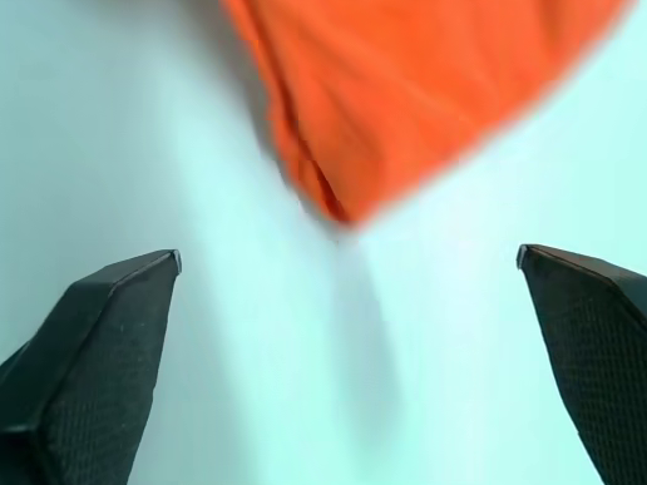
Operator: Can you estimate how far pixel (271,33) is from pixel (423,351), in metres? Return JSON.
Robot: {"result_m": 0.111}
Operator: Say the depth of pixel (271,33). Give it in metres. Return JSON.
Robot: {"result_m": 0.147}
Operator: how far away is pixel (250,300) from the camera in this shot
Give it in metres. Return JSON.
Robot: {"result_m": 0.155}
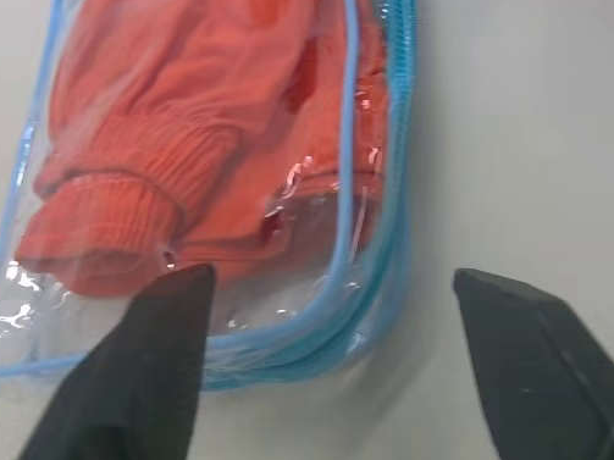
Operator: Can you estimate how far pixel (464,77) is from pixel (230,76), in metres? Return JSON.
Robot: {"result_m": 0.080}
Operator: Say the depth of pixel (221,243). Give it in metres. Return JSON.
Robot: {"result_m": 0.148}
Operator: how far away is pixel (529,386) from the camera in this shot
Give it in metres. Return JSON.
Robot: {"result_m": 0.070}
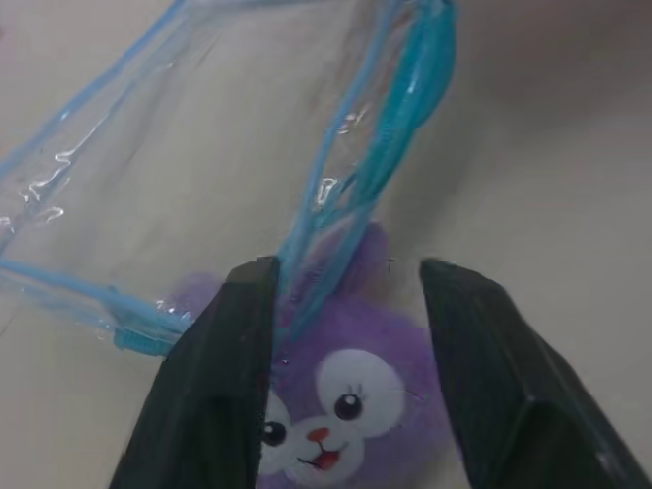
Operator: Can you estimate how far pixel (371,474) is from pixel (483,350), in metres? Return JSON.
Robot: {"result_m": 0.067}
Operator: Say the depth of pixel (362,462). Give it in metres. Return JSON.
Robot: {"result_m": 0.112}
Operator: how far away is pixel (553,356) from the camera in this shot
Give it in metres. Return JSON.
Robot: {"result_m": 0.064}
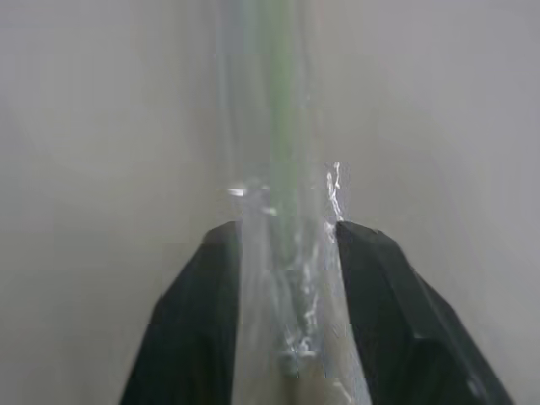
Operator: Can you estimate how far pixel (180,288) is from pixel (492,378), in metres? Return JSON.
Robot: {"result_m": 0.061}
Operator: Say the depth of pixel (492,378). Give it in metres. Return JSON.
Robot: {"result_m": 0.058}
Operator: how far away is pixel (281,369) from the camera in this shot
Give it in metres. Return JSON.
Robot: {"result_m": 0.094}
